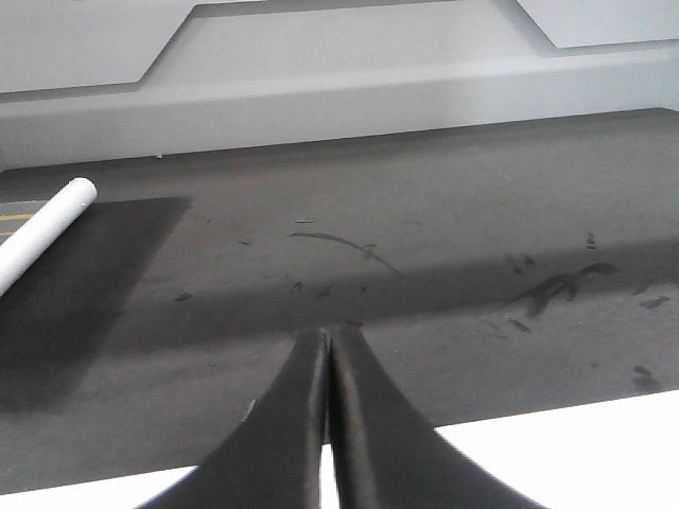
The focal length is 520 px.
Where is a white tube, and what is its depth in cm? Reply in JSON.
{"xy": [40, 230], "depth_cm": 57.1}
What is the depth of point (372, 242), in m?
0.551
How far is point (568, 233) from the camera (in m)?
0.539
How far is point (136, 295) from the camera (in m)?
0.484
